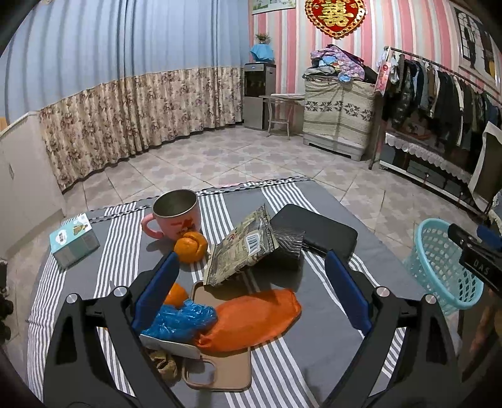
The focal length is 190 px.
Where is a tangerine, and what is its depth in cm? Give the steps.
Position in the image: (190, 245)
Edges: (183, 233), (199, 261)
Span in pixels = √((199 - 183)² + (261 - 233)²) = 32 px
Actual span ≈ 4.8 cm
Depth = focal length × actual span / span in pixels = 190 × 4.8 / 32 = 28.5 cm
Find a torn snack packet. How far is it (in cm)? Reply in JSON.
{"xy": [242, 248], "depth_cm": 23.2}
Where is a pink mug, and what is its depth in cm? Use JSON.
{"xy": [175, 217], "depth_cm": 27.1}
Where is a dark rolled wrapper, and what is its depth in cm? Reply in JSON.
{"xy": [290, 243], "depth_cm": 24.1}
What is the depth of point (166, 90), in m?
1.947
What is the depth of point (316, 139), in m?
2.096
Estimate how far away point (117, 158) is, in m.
1.807
